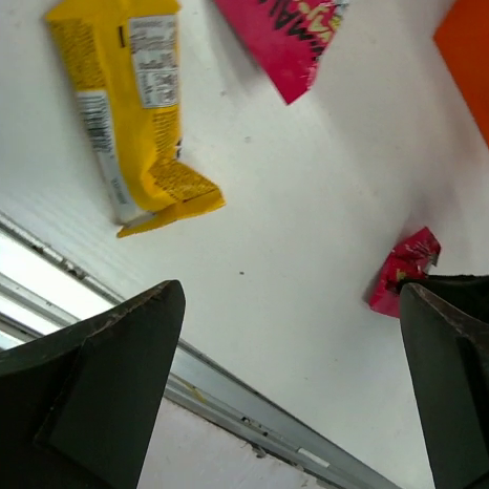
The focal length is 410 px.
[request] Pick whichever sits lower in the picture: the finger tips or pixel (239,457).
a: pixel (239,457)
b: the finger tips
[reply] a
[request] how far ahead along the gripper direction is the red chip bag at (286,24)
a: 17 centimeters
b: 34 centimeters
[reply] a
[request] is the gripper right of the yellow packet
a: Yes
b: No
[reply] a
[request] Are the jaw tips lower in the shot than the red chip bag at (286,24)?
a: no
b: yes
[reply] b
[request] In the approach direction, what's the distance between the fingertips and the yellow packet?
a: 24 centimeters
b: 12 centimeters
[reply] b
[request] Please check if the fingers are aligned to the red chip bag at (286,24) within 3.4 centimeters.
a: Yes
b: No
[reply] a
